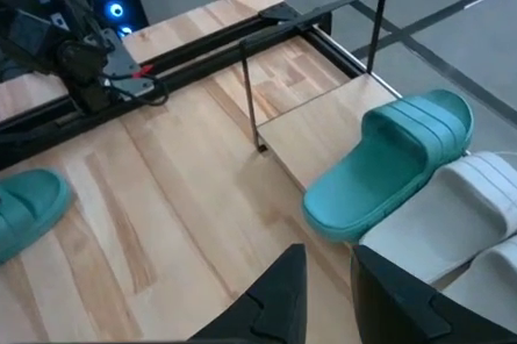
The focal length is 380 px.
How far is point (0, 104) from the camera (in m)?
0.605
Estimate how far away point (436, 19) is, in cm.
223.8
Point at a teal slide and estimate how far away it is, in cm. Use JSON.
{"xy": [389, 163], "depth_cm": 45.1}
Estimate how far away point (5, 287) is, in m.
0.447
